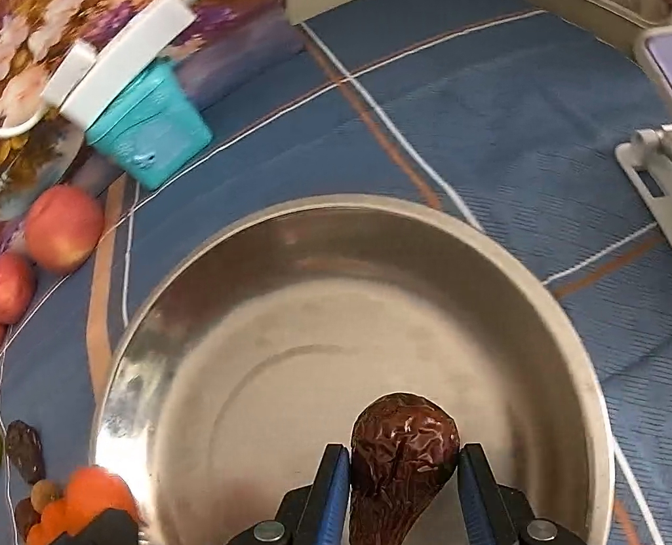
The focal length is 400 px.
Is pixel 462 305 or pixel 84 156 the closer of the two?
pixel 462 305

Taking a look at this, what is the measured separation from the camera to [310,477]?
0.15 metres

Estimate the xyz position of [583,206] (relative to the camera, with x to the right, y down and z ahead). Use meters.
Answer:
(0.116, -0.037, 0.166)

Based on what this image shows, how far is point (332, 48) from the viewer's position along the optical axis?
0.32 meters

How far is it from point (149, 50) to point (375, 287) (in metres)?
0.24

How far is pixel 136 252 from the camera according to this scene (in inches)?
10.57

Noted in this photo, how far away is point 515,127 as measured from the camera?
20.4cm

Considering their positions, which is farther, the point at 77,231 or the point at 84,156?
the point at 84,156

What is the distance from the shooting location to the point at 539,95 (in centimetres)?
21.2

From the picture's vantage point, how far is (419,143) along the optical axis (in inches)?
8.67

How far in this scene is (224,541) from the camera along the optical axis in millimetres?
153

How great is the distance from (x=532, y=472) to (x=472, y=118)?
0.19 metres

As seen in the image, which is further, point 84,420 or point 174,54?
point 174,54

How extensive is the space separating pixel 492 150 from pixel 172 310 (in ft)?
0.62

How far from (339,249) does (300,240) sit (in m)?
0.02

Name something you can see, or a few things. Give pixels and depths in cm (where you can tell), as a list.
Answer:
- wrinkled brown date (401,472): 10.0 cm
- floral panel (8,34)

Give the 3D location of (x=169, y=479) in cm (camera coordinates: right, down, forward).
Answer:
(-9.3, 10.3, 17.9)

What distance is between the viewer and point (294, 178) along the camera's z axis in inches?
9.46
